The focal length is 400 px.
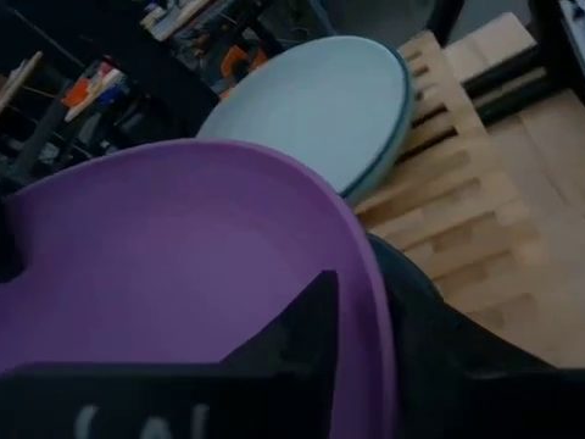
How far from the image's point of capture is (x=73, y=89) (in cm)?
300.2

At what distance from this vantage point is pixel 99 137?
9.666 ft

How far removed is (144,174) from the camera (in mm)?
172

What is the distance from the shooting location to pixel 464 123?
26.2 centimetres

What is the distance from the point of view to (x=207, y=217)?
0.165 meters

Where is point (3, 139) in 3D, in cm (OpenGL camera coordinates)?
(-222.0, 61.4, -324.5)

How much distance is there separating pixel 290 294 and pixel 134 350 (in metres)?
0.071

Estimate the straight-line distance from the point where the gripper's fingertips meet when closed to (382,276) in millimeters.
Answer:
14

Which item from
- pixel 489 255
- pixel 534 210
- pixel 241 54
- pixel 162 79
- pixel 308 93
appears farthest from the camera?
pixel 241 54

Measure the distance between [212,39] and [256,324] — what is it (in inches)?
98.73

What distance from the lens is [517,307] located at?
0.593 feet

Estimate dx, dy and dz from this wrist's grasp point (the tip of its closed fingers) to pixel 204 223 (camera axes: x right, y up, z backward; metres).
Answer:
(-0.056, 0.018, -0.058)

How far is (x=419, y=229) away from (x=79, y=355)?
18.8cm

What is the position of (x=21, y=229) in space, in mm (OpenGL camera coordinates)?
(-116, -5, -179)

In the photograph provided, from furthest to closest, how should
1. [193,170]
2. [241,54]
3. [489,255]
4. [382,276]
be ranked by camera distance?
[241,54], [489,255], [193,170], [382,276]

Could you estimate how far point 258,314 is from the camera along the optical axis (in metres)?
0.146

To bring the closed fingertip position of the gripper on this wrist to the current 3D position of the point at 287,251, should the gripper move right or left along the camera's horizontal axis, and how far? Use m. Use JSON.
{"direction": "left", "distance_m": 0.022}

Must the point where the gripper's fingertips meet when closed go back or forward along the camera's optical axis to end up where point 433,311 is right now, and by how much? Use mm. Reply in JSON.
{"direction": "back", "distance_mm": 32}

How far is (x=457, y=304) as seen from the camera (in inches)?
7.94

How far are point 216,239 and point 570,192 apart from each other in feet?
1.171

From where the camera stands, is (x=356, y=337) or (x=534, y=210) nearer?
(x=356, y=337)

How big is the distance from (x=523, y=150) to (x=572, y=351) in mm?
313

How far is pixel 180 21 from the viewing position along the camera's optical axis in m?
2.443

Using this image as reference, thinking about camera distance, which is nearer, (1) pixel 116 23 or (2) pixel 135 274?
(2) pixel 135 274

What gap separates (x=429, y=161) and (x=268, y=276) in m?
0.165

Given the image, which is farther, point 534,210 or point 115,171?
point 534,210

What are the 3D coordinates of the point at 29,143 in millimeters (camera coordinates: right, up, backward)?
(-2019, 588, -3235)
